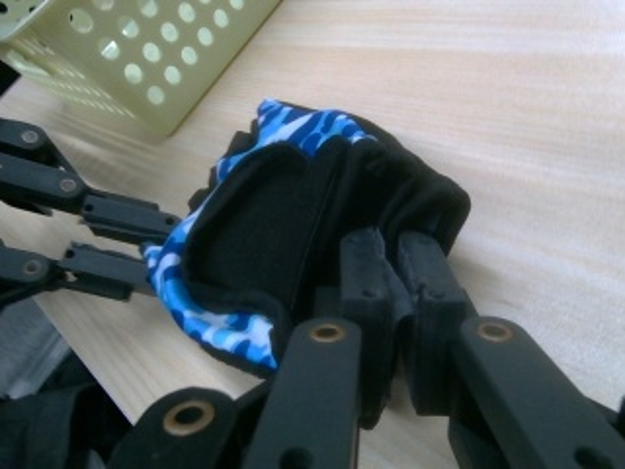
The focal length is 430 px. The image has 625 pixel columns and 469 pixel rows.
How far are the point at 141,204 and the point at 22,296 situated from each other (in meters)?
0.049

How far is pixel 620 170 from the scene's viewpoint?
4.58 inches

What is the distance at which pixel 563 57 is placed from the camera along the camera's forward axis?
145 millimetres

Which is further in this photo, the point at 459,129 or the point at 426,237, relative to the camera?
the point at 459,129

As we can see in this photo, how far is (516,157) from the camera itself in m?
0.136

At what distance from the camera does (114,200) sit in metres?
0.166

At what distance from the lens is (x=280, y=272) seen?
0.325ft

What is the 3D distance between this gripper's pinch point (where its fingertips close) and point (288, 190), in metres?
0.033

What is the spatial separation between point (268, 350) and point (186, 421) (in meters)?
0.033

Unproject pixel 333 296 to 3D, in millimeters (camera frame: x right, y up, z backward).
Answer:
(5, -13, -92)

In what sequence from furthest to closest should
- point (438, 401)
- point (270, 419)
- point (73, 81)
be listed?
point (73, 81) → point (438, 401) → point (270, 419)

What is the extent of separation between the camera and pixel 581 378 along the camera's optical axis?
0.322 feet

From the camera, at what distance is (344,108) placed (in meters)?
0.193

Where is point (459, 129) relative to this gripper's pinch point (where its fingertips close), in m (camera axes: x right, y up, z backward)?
(0.037, 0.045, -0.042)

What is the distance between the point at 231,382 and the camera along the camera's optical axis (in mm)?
144

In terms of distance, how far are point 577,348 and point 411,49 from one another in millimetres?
145

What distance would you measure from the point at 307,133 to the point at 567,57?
0.323 feet

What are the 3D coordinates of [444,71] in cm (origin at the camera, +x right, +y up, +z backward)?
(5.5, 6.8, -17.2)

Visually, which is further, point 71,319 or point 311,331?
point 71,319

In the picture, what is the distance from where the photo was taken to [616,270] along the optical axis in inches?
4.14

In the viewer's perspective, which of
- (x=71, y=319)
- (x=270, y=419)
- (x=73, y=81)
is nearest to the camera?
(x=270, y=419)

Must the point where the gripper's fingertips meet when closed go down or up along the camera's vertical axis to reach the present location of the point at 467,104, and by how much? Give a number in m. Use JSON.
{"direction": "up", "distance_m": 0.056}

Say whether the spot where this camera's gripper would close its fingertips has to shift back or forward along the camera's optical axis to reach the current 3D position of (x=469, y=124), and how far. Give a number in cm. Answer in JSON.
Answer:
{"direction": "forward", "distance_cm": 4.1}

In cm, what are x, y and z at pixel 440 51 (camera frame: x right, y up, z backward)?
(5.5, 7.9, -17.9)

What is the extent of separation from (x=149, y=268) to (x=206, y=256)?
4.5 cm

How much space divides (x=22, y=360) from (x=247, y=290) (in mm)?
1499
